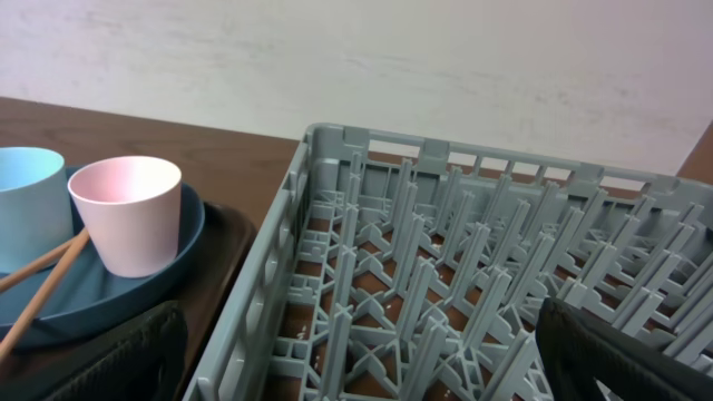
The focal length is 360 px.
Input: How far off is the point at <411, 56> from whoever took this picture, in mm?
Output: About 529 mm.
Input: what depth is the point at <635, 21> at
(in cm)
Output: About 49.0 cm.
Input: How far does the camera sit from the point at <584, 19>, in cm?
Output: About 49.1 cm.
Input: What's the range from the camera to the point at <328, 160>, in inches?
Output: About 16.0 in.
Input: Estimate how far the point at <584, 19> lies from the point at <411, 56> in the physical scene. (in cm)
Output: About 23.8 cm.
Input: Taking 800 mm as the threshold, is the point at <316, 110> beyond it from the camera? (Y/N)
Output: N.
